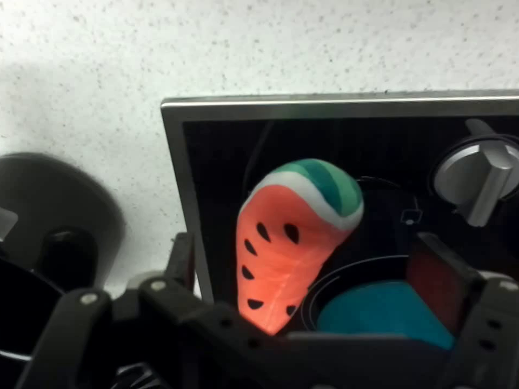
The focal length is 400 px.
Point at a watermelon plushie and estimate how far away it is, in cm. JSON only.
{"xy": [301, 209], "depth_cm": 16.6}
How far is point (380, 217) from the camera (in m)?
0.239
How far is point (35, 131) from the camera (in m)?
0.239
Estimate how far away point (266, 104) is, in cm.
19.9
